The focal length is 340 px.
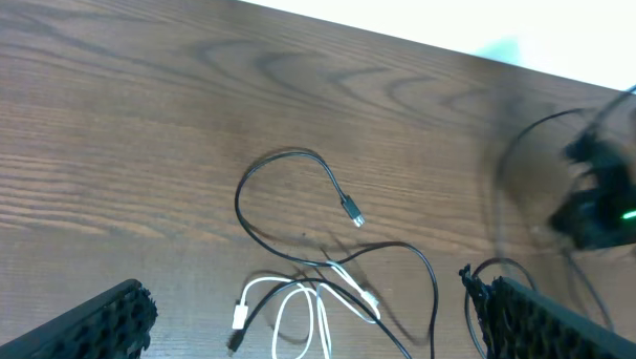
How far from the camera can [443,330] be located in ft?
1.54

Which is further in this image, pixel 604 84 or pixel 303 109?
pixel 604 84

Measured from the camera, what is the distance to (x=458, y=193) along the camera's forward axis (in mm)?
530

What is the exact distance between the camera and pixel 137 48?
445 millimetres

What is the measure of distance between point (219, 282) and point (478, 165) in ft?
1.42

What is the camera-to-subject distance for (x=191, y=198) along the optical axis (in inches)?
16.51

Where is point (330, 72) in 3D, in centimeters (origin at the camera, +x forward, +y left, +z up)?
(51.9, -1.9, 16.2)

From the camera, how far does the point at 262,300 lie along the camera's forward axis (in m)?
0.41

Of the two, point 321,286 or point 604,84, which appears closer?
point 321,286

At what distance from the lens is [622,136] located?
0.67m

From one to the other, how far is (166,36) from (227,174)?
211 millimetres

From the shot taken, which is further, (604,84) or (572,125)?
(604,84)

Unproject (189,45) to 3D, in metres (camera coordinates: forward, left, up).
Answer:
(0.466, 0.178, 0.184)

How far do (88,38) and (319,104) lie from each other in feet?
1.02

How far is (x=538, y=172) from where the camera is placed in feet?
1.93

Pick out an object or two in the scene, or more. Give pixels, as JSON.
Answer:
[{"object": "tangled black cable", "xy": [350, 206]}]

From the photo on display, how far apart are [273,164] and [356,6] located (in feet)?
0.89

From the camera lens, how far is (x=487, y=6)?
50.2cm
